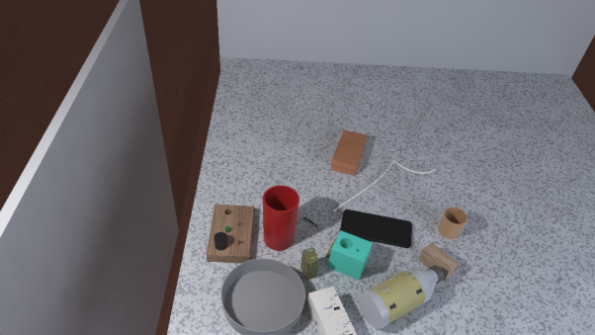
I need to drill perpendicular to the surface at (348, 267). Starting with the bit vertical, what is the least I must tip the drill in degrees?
90
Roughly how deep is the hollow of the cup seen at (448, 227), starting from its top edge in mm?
43
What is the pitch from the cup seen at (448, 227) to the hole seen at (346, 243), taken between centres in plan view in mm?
240
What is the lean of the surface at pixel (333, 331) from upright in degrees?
89
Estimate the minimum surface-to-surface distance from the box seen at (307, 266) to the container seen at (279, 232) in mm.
46
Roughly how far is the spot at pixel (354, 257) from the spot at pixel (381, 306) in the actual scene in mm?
105
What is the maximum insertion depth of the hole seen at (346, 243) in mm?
19
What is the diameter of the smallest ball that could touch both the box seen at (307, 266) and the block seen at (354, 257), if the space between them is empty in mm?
28
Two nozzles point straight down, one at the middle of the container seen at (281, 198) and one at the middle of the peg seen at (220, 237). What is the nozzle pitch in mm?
115
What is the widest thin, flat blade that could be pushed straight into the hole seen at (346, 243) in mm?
24
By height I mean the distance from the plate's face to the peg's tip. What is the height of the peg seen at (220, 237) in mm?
24
